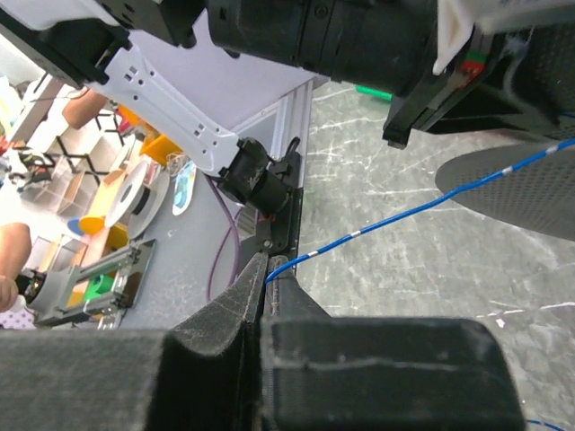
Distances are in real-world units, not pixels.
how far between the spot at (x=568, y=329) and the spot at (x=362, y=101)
around 1.5 feet
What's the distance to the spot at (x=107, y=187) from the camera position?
around 8.8 feet
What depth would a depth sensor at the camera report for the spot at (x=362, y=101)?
around 2.2 feet
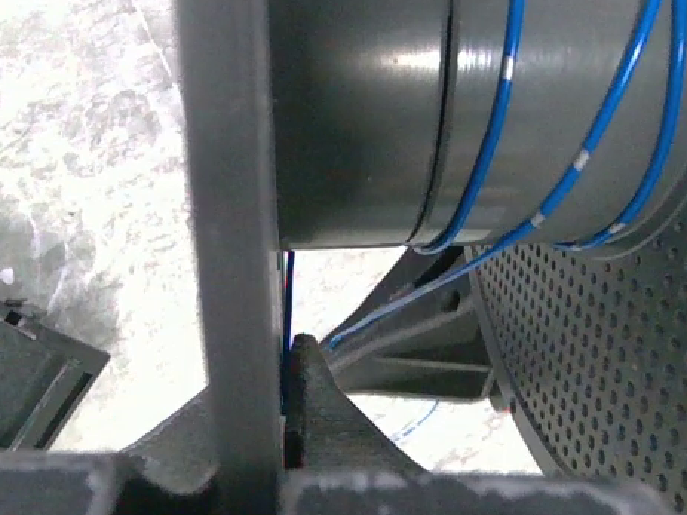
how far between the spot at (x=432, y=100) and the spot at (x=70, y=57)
around 1.3 feet
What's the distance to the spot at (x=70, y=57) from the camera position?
around 1.4 feet
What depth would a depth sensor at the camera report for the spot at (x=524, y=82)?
around 0.3 feet
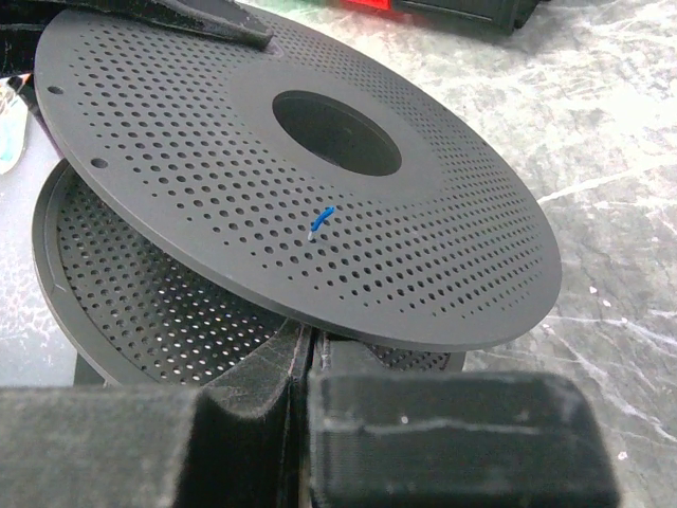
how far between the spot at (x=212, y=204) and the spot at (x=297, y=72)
around 0.3 feet
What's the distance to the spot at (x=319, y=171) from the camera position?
around 0.5 feet
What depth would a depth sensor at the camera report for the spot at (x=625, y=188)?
around 1.0 feet
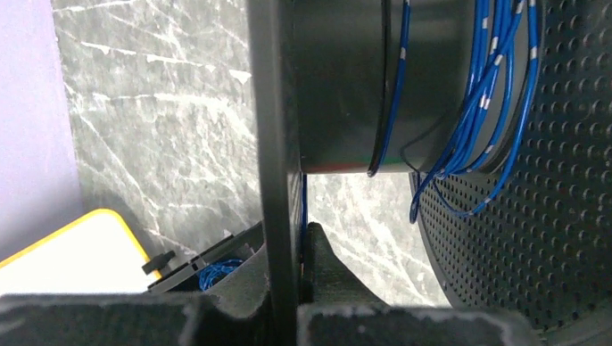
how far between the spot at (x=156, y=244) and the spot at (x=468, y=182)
around 1.5 feet
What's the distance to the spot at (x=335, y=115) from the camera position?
around 0.4 feet
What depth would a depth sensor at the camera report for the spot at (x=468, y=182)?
around 0.5 feet
